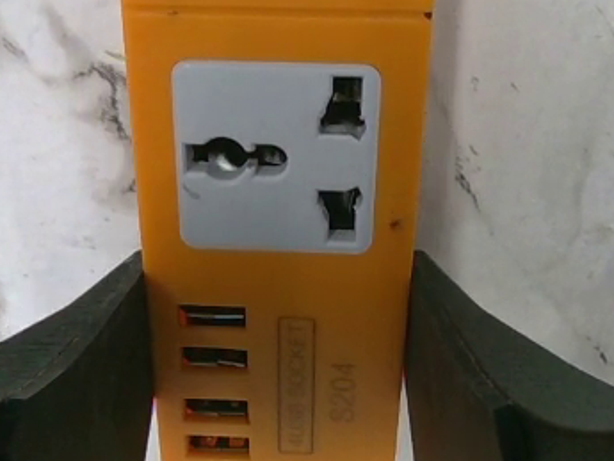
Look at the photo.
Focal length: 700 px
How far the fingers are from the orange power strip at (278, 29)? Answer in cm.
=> Something like 6.1 centimetres.
